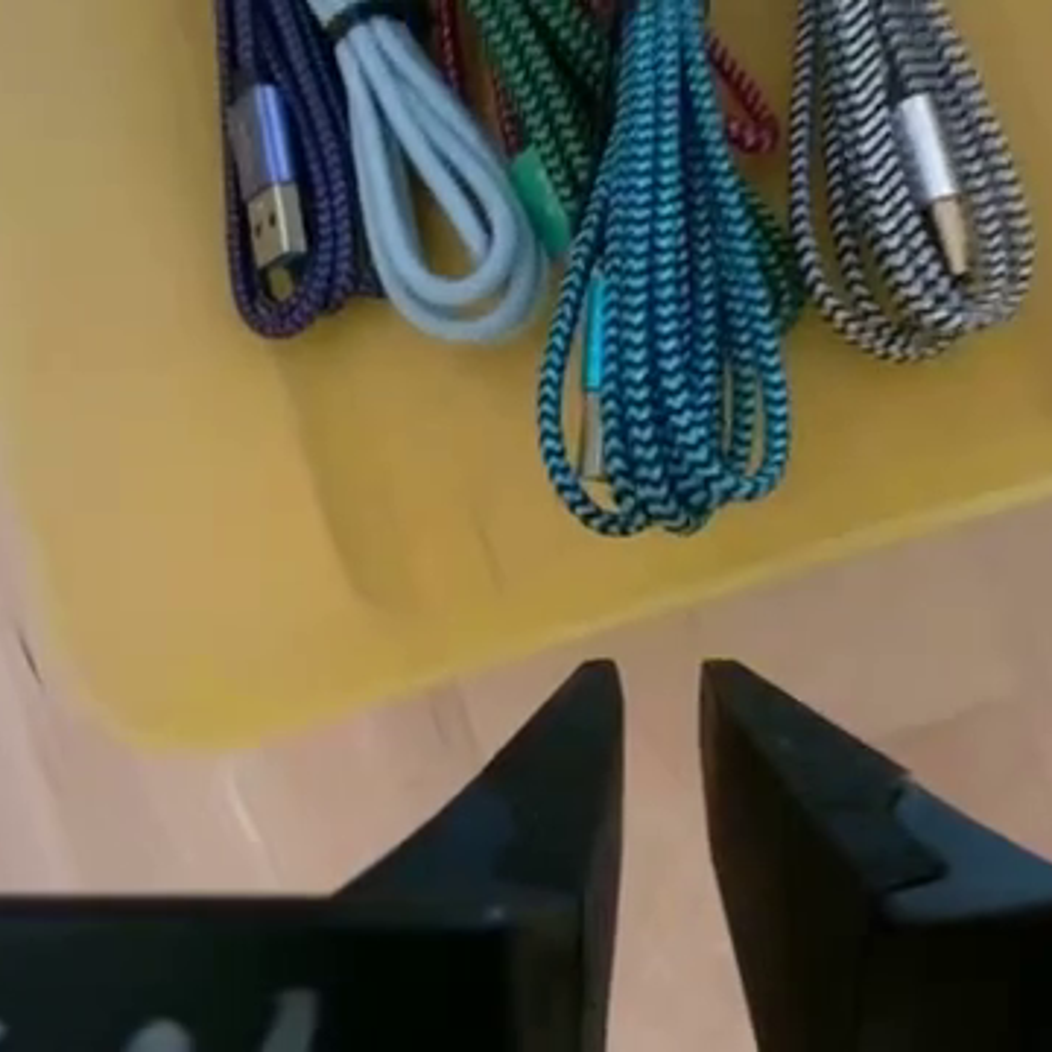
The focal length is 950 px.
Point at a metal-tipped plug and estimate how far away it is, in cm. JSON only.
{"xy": [258, 127], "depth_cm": 16.8}
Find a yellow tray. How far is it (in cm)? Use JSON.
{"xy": [311, 544], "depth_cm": 18.0}
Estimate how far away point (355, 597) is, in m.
0.178
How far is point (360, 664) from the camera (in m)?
0.178
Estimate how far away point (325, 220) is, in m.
0.168
